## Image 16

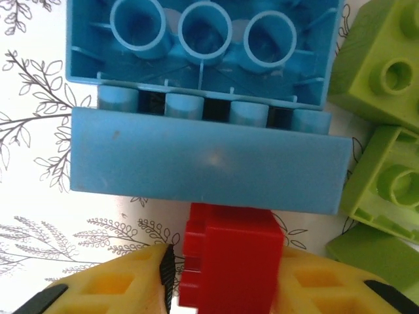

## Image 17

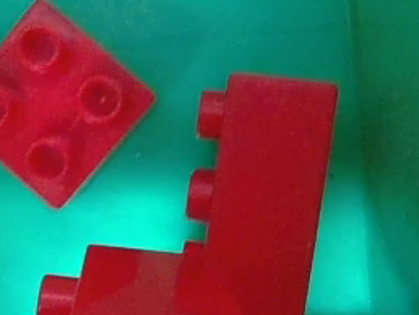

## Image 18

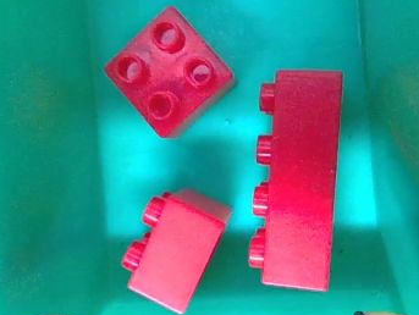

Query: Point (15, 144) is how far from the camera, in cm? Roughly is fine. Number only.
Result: 12
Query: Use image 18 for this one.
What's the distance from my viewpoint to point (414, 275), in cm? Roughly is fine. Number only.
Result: 13
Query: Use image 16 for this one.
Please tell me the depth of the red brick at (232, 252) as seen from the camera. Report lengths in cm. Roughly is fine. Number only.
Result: 6
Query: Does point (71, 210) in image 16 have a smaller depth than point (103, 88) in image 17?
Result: Yes
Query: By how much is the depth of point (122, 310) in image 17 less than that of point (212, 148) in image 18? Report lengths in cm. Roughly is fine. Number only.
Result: 11
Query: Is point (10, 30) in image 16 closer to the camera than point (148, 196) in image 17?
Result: Yes
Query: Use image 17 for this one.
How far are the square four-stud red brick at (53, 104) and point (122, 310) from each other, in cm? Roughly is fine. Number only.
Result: 7
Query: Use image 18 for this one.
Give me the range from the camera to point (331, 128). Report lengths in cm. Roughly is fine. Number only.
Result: 14
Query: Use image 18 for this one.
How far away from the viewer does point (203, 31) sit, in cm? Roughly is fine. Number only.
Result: 17
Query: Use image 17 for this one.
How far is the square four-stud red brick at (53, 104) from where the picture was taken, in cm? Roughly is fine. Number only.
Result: 12
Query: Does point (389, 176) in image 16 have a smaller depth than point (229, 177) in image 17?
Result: Yes
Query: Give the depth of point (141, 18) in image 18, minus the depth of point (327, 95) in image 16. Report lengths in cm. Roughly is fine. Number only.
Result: 10
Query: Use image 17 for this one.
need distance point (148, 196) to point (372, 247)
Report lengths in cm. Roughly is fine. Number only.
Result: 5
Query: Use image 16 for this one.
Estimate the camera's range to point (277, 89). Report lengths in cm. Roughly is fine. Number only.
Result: 8
